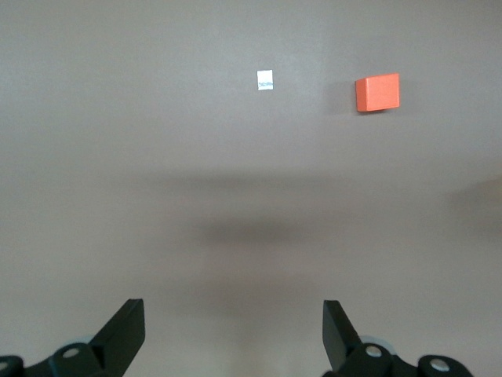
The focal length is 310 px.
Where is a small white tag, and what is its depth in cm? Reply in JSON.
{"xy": [265, 80], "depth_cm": 48.7}
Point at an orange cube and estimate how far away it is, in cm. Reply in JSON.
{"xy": [377, 93], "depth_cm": 44.9}
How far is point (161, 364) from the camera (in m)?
0.629
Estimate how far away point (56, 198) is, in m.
0.540
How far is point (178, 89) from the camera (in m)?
0.491
